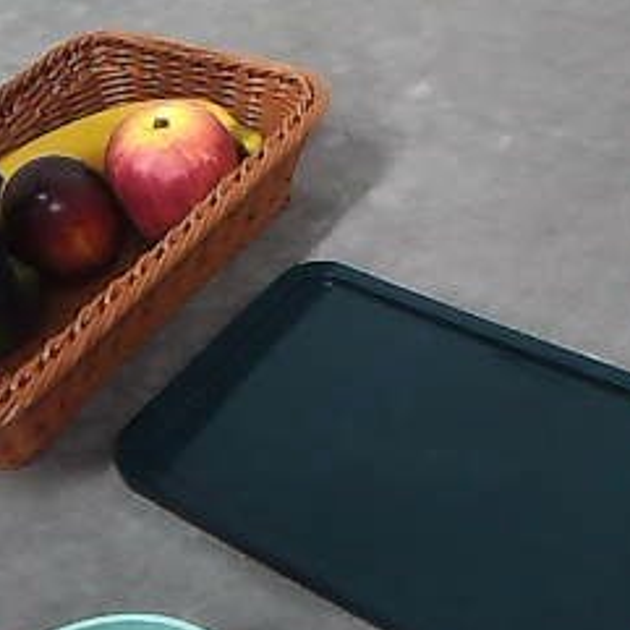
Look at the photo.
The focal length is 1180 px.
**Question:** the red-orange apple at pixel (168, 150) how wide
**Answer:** 65 millimeters.

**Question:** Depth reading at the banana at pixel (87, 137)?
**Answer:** 652 millimeters.

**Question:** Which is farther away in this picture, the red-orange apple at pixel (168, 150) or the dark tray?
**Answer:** The red-orange apple.

